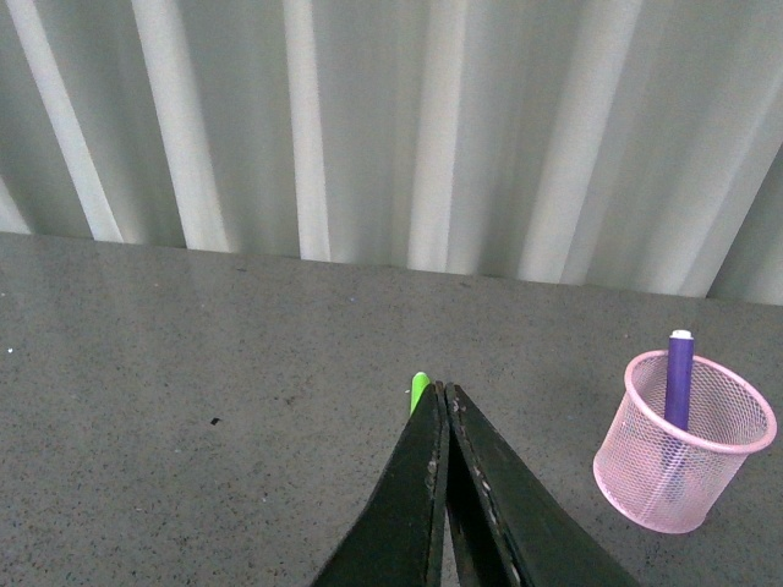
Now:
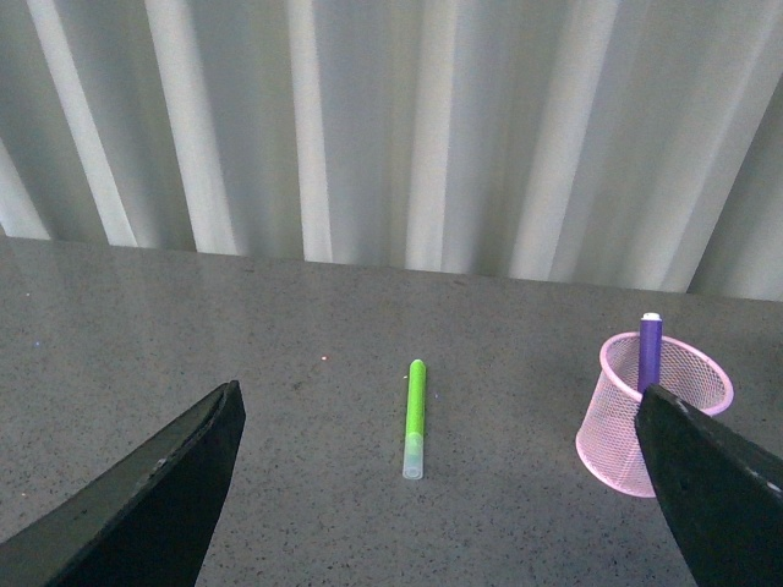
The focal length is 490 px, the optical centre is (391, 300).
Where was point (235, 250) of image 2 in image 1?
[227, 247]
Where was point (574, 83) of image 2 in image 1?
[594, 72]
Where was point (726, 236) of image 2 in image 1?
[750, 238]
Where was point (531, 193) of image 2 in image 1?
[544, 191]
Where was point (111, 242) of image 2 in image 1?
[96, 237]
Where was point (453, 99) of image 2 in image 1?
[462, 88]
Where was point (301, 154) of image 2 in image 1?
[297, 146]
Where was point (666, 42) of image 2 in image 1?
[696, 26]
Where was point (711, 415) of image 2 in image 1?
[751, 453]
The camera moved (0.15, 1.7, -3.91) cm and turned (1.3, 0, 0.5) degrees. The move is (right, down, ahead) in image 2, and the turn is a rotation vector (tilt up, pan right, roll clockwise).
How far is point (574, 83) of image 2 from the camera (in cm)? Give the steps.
Same point in image 1: (594, 72)
Lens distortion: small
With the camera's turn undone = (594, 72) rotated by (-1.3, 0, -0.5) degrees = (590, 84)
Parallax in x = 590 - 574 = 16 px
Pixels from centre = 590 - 391 = 199 px
Depth = (focal length * move right - pixels from centre * move ahead) / parallax = (490 * 0.15 - 199 * (-3.91)) / 16 = (73.5 - (-778.09)) / 16 = 851.59 / 16 = 53.2 cm
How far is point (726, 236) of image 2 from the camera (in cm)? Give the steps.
Same point in image 1: (750, 238)
Lens distortion: small
With the camera's turn undone = (750, 238) rotated by (-1.3, 0, -0.5) degrees = (749, 246)
Parallax in x = 749 - 726 = 23 px
Pixels from centre = 749 - 391 = 358 px
Depth = (focal length * move right - pixels from centre * move ahead) / parallax = (490 * 0.15 - 358 * (-3.91)) / 23 = (73.5 - (-1399.78)) / 23 = 1473.28 / 23 = 64.1 cm
